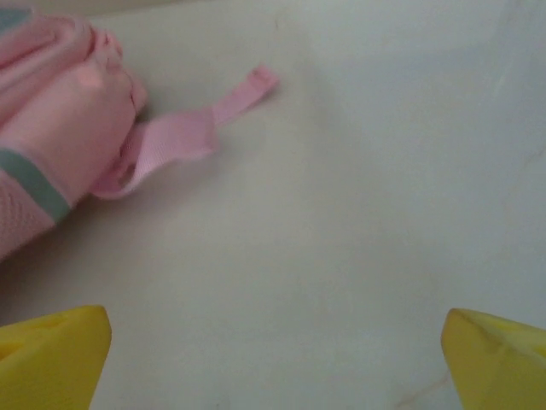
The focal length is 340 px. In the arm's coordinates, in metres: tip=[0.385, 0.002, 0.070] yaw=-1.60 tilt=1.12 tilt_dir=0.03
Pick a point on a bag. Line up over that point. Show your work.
Bag: at (72, 141)
Going straight down, the gripper lands at: (291, 366)
Offset right in the image ≈ -0.101 m
Offset up in the image ≈ 0.093 m
Image right, in the arm's axes = (cos(yaw), sin(yaw)) = (cos(-1.60), sin(-1.60)) = (-0.029, -1.000)
Image up, in the arm's axes = (-sin(yaw), cos(yaw)) = (1.000, -0.029)
Move = offset right * image right + offset up * image up = -0.101 * (-0.029, -1.000) + 0.093 * (1.000, -0.029) = (0.096, 0.098) m
New position = tip + move = (0.385, 0.002) + (0.096, 0.098) = (0.481, 0.100) m
Length of the move = sqrt(0.096^2 + 0.098^2) = 0.137 m
Already lined up (within 0.02 m)? 0.137 >= 0.02, so no
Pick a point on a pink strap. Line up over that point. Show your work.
Pink strap: at (152, 147)
Going straight down, the gripper lands at: (291, 366)
Offset right in the image ≈ -0.069 m
Offset up in the image ≈ 0.103 m
Image right, in the arm's axes = (cos(yaw), sin(yaw)) = (cos(-1.60), sin(-1.60)) = (-0.029, -1.000)
Image up, in the arm's axes = (-sin(yaw), cos(yaw)) = (1.000, -0.029)
Move = offset right * image right + offset up * image up = -0.069 * (-0.029, -1.000) + 0.103 * (1.000, -0.029) = (0.105, 0.066) m
New position = tip + move = (0.385, 0.002) + (0.105, 0.066) = (0.490, 0.068) m
Length of the move = sqrt(0.105^2 + 0.066^2) = 0.124 m
Already lined up (within 0.02 m)? 0.124 >= 0.02, so no
